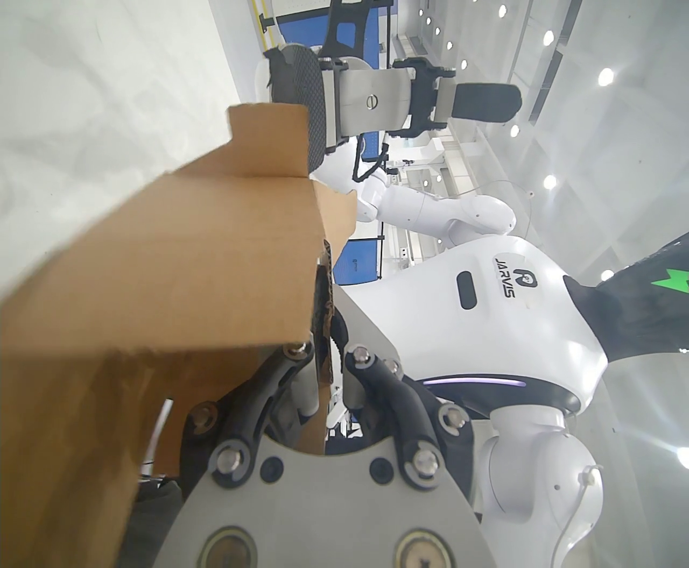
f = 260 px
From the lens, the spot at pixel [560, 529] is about 24 centimeters away.
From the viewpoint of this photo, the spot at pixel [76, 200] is 24 centimeters away.
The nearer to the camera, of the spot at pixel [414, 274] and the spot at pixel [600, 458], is the spot at pixel [414, 274].
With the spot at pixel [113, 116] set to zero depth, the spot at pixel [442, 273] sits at 16 centimeters.
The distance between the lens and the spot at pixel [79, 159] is 24 centimeters.
